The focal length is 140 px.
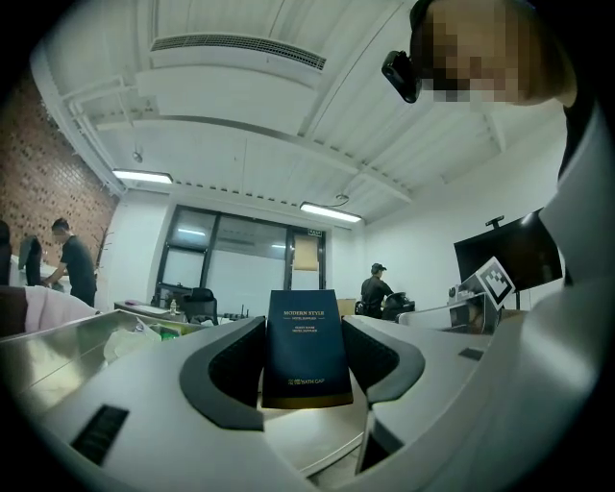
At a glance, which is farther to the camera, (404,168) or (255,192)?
(255,192)

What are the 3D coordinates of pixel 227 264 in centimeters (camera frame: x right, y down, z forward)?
(-163.0, 43.4, 281.9)

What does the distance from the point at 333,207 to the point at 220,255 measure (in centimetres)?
275.7

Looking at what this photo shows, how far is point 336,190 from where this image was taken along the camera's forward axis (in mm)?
2765

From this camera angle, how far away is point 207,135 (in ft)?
4.935

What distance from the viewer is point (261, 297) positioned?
114.27 inches

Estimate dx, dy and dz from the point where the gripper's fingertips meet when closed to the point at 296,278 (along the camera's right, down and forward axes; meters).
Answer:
(-0.216, 0.746, 3.229)

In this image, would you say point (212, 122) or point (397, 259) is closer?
point (212, 122)

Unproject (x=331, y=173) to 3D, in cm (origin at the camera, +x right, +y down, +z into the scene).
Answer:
(43.5, -120.0, 231.1)

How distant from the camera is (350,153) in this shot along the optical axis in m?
1.882

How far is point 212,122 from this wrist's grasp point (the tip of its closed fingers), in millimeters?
2011

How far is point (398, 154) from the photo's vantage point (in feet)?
5.845

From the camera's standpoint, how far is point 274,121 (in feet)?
3.780

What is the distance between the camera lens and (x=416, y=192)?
2.584 meters

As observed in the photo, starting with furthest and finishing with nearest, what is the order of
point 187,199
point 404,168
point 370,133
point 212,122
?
point 187,199 > point 404,168 > point 370,133 > point 212,122

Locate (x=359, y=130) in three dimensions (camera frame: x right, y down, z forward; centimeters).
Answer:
(68.8, -143.9, 150.0)

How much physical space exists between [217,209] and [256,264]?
4.922ft

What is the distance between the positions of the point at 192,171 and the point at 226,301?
2.574 meters

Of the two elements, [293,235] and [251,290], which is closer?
[251,290]

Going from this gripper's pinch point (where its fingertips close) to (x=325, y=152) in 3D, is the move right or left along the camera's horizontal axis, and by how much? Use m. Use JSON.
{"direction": "right", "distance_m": 0.257}

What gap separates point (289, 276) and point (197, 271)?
6.447ft

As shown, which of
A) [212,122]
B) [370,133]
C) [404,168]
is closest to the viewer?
[212,122]

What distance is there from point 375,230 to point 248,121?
11.544 ft

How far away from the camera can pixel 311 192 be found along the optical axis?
2872 mm

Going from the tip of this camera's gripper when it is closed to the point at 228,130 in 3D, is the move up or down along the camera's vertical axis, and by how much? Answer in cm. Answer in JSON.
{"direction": "up", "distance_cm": 133.3}

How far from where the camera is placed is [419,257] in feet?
7.961

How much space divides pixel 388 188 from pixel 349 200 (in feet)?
3.014
